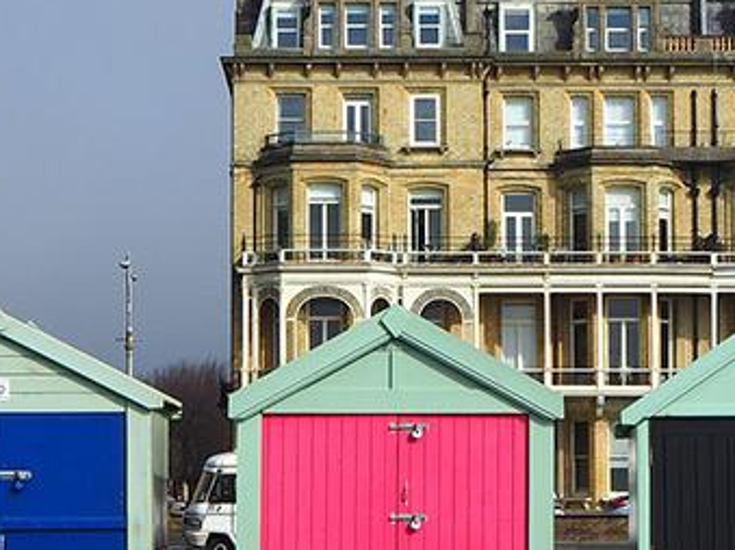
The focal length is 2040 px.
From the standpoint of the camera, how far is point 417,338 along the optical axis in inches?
553

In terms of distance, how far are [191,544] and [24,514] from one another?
22772 millimetres

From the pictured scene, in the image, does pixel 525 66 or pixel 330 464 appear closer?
pixel 330 464

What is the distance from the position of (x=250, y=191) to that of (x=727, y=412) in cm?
3899

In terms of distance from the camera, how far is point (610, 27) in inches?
2095

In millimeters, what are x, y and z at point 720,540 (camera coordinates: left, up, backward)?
(-2401, -1806, -13925)

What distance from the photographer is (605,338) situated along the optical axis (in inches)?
2025

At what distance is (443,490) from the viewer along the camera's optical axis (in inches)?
554

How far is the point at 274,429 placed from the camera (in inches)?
558

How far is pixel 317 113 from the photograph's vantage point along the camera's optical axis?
171ft

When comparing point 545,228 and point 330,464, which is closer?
point 330,464

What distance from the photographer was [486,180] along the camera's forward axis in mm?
52885

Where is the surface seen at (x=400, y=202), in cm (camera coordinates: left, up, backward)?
(-83, 186, -5258)

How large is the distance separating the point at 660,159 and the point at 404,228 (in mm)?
6730

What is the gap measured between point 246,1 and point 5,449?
4090 cm

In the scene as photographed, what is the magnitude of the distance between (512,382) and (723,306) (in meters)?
39.6

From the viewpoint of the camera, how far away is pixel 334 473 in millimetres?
14135

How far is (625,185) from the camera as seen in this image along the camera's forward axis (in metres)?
52.3

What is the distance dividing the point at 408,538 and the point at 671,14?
4181 centimetres

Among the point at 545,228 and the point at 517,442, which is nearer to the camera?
the point at 517,442

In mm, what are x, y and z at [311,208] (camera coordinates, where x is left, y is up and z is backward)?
(1426, 1668, -51599)
